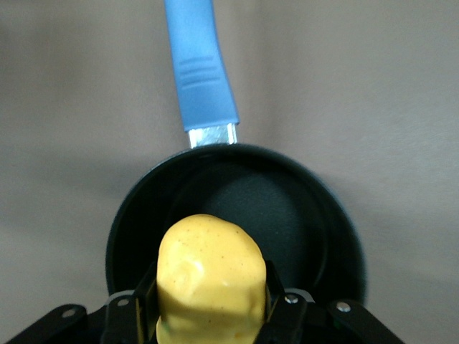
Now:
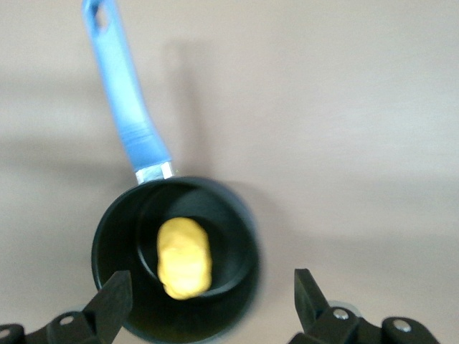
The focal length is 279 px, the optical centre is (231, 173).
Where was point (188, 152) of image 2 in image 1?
[251, 124]
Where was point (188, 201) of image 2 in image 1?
[241, 189]
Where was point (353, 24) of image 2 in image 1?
out of view
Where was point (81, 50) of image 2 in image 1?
out of view
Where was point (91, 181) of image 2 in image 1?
[116, 148]
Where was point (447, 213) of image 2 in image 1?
out of view
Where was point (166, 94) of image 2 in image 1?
[232, 44]
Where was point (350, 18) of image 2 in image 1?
out of view
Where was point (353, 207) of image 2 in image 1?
out of view
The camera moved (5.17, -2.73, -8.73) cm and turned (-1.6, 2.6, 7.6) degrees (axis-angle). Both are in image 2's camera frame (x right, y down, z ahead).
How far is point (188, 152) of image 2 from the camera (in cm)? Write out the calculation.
Same point in image 1: (251, 124)
Lens distortion: small
With the camera's turn undone = (251, 124) rotated by (1.6, -2.6, -7.6) degrees = (231, 115)
Shift in x = 231 − 188 = 43 px
Pixels from centre = 231 − 231 = 0 px
Depth = (focal length × move right − pixels from centre × move ahead) ÷ shift = (279 × 5.17 − 0 × (-8.73)) ÷ 43 = (1442.43 − 0) ÷ 43 = 1442.43 ÷ 43 = 33.5 cm
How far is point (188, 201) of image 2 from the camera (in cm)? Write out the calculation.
Same point in image 1: (241, 189)
Lens distortion: small
With the camera's turn undone = (241, 189) rotated by (1.6, -2.6, -7.6) degrees = (230, 181)
Shift in x = 230 − 188 = 42 px
Pixels from centre = 230 − 231 = -1 px
Depth = (focal length × move right − pixels from centre × move ahead) ÷ shift = (279 × 5.17 − (-1) × (-8.73)) ÷ 42 = (1442.43 − 8.73) ÷ 42 = 1433.7 ÷ 42 = 34.1 cm
